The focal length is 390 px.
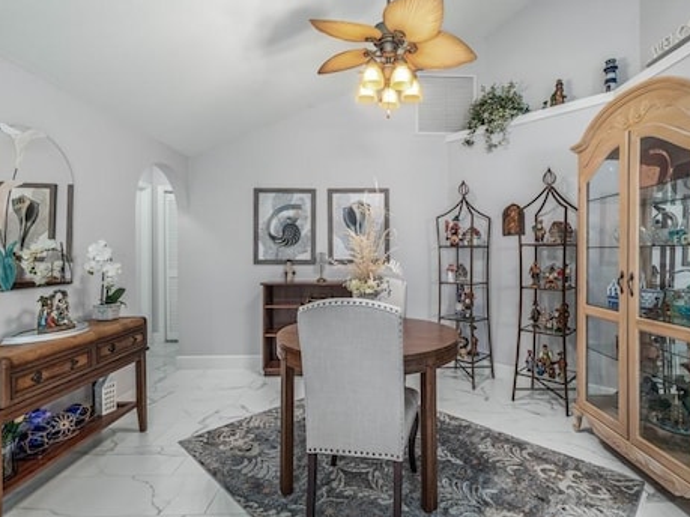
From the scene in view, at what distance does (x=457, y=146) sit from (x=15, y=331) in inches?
153

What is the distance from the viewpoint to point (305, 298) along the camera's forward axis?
420 cm

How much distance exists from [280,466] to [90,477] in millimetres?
1074

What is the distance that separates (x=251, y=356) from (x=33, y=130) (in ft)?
9.15

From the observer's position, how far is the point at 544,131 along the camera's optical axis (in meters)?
3.42

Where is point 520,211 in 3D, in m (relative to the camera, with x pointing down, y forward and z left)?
(-0.44, 3.48, -1.64)

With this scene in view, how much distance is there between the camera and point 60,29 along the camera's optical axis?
2.16 m

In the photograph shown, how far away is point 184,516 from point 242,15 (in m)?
2.76

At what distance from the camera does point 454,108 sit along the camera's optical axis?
170 inches

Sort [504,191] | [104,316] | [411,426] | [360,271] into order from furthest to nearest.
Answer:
[504,191] → [104,316] → [360,271] → [411,426]

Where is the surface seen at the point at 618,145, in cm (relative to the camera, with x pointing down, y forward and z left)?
(-66, 211, -159)

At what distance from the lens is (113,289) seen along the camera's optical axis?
3.01 meters

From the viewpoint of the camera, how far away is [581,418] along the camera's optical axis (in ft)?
8.57

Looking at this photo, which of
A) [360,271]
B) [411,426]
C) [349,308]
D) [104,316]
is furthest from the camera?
[104,316]

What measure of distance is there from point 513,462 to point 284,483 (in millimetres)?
1316

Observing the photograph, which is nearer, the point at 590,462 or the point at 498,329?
the point at 590,462

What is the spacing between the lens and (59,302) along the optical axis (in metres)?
2.42

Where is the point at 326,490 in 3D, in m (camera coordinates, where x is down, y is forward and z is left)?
(1.21, 2.12, 0.08)

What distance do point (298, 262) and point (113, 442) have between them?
2213 millimetres

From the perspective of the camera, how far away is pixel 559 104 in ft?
10.8

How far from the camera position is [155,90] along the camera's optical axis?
2.97m

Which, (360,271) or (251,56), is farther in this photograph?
(251,56)

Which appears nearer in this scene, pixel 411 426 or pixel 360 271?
pixel 411 426
